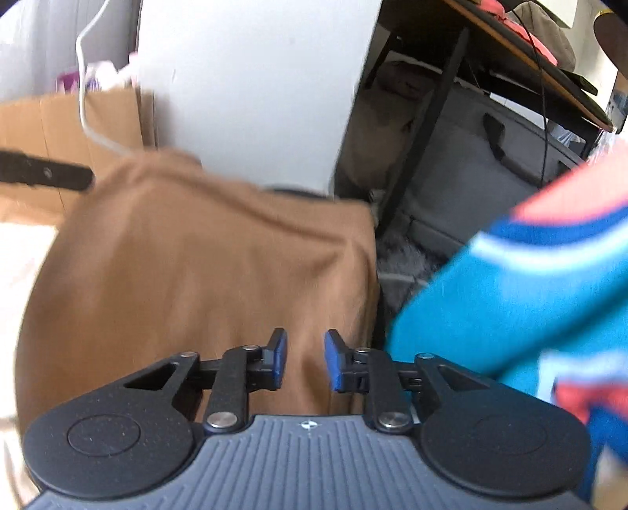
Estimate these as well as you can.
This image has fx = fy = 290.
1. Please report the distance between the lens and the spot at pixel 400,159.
42.4 cm
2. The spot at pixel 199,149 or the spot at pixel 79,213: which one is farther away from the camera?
the spot at pixel 199,149
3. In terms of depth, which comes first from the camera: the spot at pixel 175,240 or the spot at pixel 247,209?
the spot at pixel 175,240
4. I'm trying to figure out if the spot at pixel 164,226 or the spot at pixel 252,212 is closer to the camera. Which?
the spot at pixel 164,226
